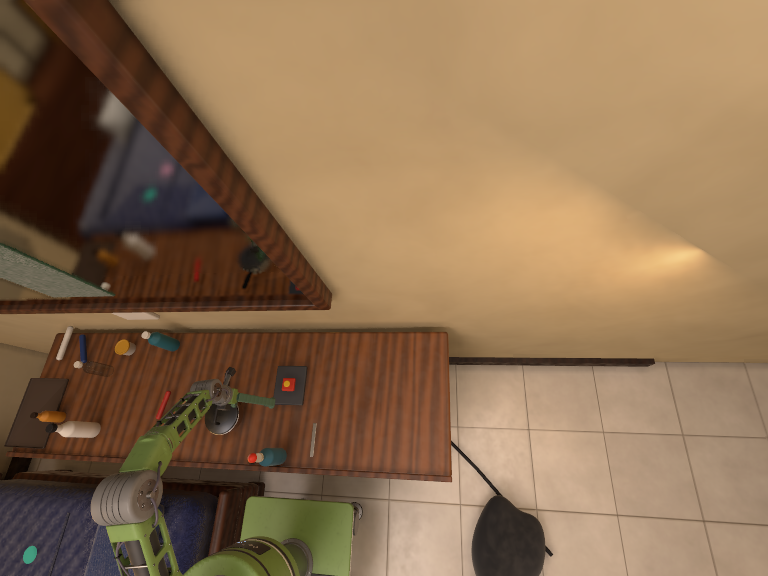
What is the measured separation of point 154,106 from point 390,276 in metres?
0.796

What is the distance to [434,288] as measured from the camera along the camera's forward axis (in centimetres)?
130.0

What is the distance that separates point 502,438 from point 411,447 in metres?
0.906

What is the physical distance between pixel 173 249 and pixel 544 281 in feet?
3.624

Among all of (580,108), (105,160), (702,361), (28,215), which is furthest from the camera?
(702,361)

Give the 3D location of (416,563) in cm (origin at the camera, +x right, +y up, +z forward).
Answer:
(17.4, -147.1, 200.8)

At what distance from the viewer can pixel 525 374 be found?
7.501 ft

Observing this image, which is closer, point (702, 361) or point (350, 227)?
point (350, 227)

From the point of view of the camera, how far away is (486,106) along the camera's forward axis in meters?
0.595

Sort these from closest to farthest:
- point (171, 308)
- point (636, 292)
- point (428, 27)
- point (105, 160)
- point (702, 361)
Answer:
point (428, 27)
point (105, 160)
point (636, 292)
point (171, 308)
point (702, 361)

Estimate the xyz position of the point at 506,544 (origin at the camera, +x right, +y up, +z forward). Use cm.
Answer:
(60.8, -127.2, 186.6)

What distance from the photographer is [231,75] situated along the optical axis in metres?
0.562

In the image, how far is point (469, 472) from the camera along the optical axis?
83.97 inches

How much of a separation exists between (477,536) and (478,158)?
1949 millimetres

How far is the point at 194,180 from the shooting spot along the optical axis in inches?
28.97

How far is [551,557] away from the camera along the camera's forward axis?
193.0 centimetres

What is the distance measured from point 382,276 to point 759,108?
2.956ft

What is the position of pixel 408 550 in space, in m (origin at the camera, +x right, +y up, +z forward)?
(0.133, -1.421, 2.036)

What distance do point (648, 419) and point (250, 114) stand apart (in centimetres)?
246.6

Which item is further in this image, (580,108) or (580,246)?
(580,246)

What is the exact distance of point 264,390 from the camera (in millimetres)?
1693

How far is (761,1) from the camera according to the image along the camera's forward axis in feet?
1.453

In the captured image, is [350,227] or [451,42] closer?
[451,42]
